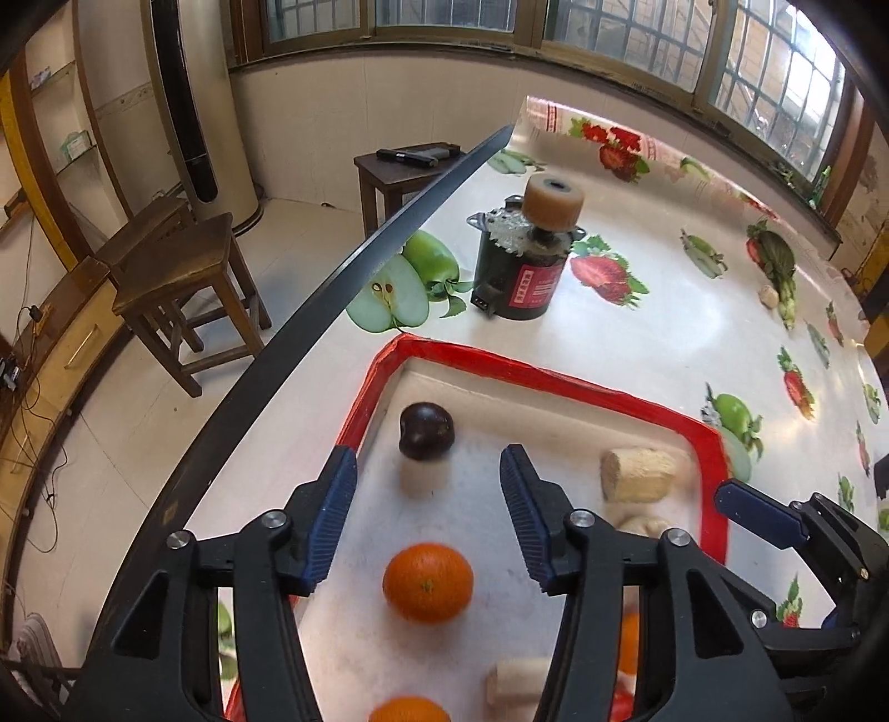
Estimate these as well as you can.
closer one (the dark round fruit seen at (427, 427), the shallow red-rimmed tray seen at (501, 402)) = The dark round fruit
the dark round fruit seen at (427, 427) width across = 2.5 cm
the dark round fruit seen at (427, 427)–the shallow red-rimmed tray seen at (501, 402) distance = 5.0 cm
